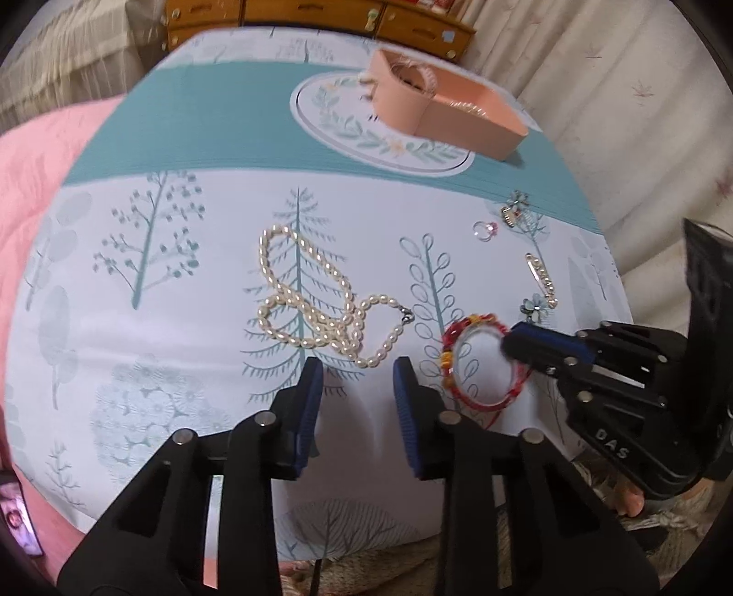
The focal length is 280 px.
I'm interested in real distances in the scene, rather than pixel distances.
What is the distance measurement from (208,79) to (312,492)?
1.376 feet

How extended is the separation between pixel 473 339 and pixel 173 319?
0.633ft

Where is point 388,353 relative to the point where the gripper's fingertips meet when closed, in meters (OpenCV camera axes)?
(0.018, 0.003, 0.032)

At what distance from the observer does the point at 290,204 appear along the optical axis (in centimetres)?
18.9

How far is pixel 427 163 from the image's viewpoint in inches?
9.75

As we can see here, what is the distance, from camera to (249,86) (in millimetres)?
244

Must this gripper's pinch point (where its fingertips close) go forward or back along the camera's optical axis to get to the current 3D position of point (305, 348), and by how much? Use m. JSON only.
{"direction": "forward", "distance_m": 0.021}

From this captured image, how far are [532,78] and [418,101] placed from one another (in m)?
0.666

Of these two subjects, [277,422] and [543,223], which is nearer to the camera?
[277,422]

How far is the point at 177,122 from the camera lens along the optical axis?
0.651 ft

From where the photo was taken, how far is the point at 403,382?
103 mm

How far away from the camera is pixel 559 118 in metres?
0.452

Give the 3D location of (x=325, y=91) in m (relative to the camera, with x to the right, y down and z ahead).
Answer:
(-0.038, -0.227, 0.267)

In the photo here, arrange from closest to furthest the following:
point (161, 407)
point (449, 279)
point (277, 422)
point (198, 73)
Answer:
1. point (277, 422)
2. point (161, 407)
3. point (449, 279)
4. point (198, 73)

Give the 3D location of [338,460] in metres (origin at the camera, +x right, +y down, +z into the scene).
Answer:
(-0.011, 0.092, 0.131)

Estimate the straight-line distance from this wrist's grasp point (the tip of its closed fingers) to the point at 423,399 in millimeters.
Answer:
45

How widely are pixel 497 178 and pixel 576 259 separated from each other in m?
0.138

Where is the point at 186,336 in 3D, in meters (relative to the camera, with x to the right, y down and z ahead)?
(-0.097, 0.027, 0.136)

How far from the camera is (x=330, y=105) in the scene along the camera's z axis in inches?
10.02

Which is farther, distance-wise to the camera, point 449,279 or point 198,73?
point 198,73

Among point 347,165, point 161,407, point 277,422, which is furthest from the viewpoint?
point 347,165

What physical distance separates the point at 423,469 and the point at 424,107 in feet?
0.925

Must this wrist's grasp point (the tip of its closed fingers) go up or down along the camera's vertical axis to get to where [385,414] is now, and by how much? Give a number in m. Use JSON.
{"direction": "down", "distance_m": 0.036}

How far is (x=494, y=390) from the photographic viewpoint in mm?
170

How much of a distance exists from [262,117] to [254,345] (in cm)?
21.3

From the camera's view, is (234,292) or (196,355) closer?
(196,355)

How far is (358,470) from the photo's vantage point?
13.1cm
